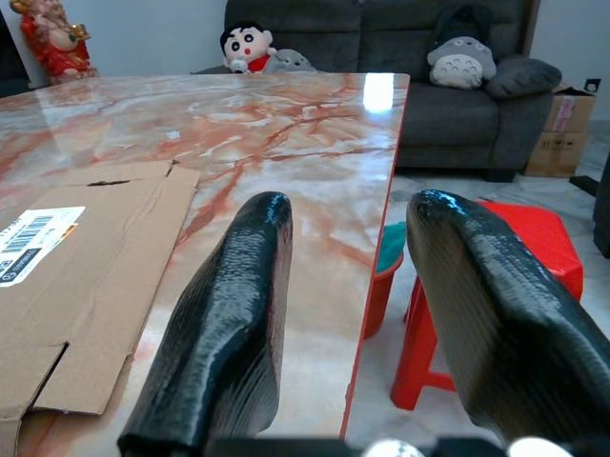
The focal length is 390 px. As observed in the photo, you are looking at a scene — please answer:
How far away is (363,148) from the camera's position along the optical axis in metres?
0.42

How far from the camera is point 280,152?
41.6cm

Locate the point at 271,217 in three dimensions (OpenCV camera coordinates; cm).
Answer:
(-0.7, -0.1, 7.9)

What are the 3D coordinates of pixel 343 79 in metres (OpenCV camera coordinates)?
(0.076, -0.281, 0.756)

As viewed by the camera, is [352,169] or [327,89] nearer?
[352,169]

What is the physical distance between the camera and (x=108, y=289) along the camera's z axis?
0.753 ft

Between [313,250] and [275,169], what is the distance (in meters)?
0.14

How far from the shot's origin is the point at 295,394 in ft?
0.55

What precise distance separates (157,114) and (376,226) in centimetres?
45.8

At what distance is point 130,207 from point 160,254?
0.286 feet

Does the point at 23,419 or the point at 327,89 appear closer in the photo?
the point at 23,419

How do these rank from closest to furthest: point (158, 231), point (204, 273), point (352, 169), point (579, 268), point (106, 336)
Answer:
point (204, 273), point (106, 336), point (158, 231), point (352, 169), point (579, 268)

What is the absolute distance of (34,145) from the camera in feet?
1.63

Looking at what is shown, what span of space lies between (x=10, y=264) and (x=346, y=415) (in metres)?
0.24

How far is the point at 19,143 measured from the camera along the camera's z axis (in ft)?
1.66

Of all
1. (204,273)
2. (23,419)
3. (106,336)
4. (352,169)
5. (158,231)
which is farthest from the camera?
(352,169)

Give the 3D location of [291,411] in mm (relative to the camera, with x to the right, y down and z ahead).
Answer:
(-6, 79, 159)

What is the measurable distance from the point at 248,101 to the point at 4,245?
44.1cm

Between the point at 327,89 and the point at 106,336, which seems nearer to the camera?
the point at 106,336

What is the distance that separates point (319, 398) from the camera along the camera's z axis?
0.537 feet

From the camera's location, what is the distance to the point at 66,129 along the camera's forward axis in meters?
0.56

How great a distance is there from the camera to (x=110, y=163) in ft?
1.37

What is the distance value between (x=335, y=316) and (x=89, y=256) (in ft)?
0.57
